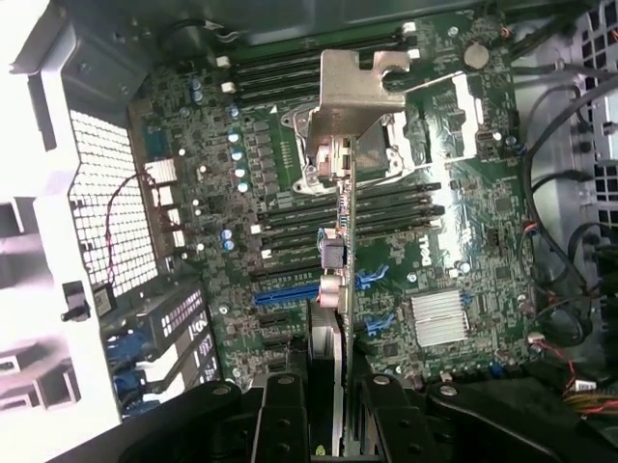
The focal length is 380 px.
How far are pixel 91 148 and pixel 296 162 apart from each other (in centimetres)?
15.2

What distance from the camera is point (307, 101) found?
31.3 centimetres

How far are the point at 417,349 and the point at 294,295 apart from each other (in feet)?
0.391

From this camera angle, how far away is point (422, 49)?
0.309 metres

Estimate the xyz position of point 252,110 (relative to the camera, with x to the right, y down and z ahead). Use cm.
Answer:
(-4.6, -10.4, 31.4)

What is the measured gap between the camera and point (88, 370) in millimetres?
180

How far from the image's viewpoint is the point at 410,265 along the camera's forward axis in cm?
32.6

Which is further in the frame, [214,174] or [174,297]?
[214,174]

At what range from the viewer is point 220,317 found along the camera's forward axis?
33.4 cm

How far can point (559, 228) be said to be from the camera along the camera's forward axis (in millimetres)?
337

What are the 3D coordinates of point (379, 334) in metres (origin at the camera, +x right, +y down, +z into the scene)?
(0.063, 0.086, 0.333)

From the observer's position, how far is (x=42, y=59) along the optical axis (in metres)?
0.180

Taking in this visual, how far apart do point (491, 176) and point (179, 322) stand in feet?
0.901

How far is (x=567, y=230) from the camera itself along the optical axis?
0.337 meters

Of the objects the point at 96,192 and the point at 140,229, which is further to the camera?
the point at 140,229

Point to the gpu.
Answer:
[335,260]

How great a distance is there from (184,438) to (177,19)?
25.9 centimetres

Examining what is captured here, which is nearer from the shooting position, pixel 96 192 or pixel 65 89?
pixel 65 89
